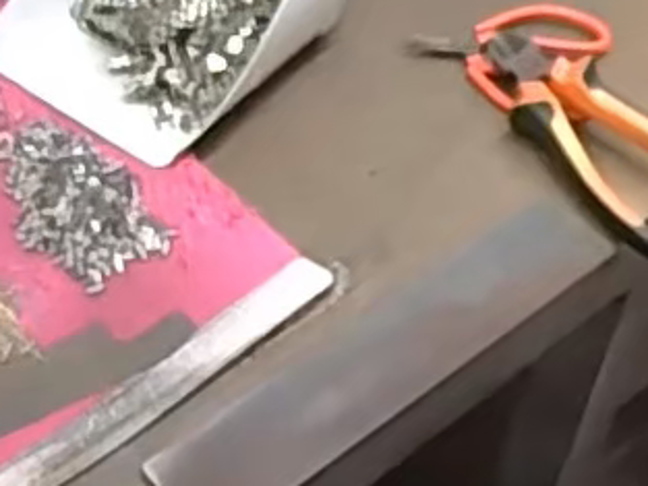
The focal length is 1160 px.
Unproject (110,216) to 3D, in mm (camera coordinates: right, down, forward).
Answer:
(-105, -13, 568)

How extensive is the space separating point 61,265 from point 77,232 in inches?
0.74

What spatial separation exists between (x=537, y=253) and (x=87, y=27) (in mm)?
277

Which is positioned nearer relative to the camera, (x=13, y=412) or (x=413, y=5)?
(x=13, y=412)

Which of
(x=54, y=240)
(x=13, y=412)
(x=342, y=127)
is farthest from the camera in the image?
(x=342, y=127)

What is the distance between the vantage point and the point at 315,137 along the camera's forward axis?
623 mm

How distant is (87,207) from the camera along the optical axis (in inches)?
22.49

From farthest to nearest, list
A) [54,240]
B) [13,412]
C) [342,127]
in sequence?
1. [342,127]
2. [54,240]
3. [13,412]

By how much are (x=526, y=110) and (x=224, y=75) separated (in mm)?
158

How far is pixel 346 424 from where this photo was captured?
517 mm

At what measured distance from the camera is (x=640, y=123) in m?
0.599

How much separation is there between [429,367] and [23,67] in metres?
0.283

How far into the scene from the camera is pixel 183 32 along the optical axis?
622mm

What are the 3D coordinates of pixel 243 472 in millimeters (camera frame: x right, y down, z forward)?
(-35, 98, 496)

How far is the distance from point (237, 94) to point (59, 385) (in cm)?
18.4

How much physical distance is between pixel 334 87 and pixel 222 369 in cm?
19.4

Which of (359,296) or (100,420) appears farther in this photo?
(359,296)

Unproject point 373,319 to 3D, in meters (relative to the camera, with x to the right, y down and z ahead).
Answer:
(0.023, 0.036, 0.553)

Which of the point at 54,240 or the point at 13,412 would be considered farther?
the point at 54,240

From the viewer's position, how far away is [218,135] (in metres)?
0.619

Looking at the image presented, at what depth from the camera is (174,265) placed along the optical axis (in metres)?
0.559

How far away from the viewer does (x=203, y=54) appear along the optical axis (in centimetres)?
62.1

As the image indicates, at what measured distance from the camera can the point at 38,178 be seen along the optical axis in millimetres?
585
